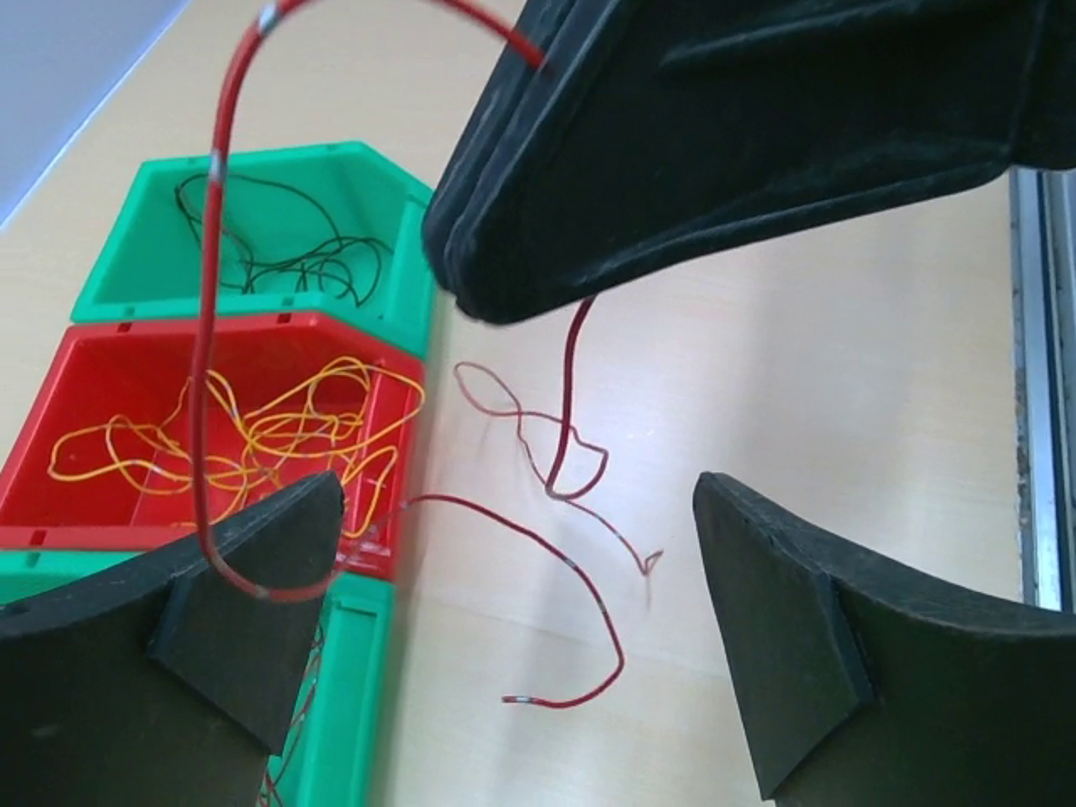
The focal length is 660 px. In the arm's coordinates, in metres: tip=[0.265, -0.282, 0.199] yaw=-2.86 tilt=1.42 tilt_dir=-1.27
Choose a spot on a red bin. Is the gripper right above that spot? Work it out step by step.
Red bin: at (101, 362)
Spot straight below the gripper: (593, 645)
Error right in the image ~ -0.245 m
Error up in the image ~ 0.138 m
Image right, in the arm's axes = (cos(yaw), sin(yaw)) = (cos(-2.86), sin(-2.86)) = (-0.961, -0.278)
Image up, in the arm's axes = (-sin(yaw), cos(yaw)) = (0.278, -0.961)
Move = error right * image right + error up * image up = -0.245 * (-0.961, -0.278) + 0.138 * (0.278, -0.961) = (0.274, -0.065) m
New position = tip + move = (0.265, -0.282) + (0.274, -0.065) = (0.539, -0.347) m
Length of the move = sqrt(0.274**2 + (-0.065)**2) = 0.282 m
Lined up (within 0.02 m)? 0.282 >= 0.02, so no
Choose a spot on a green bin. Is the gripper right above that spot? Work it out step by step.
Green bin: at (362, 177)
Spot straight below the gripper: (593, 645)
Error right in the image ~ -0.119 m
Error up in the image ~ 0.258 m
Image right, in the arm's axes = (cos(yaw), sin(yaw)) = (cos(-2.86), sin(-2.86)) = (-0.961, -0.278)
Image up, in the arm's axes = (-sin(yaw), cos(yaw)) = (0.278, -0.961)
Move = error right * image right + error up * image up = -0.119 * (-0.961, -0.278) + 0.258 * (0.278, -0.961) = (0.186, -0.215) m
New position = tip + move = (0.265, -0.282) + (0.186, -0.215) = (0.451, -0.497) m
Length of the move = sqrt(0.186**2 + (-0.215)**2) = 0.284 m
Lined up (within 0.02 m)? 0.284 >= 0.02, so no
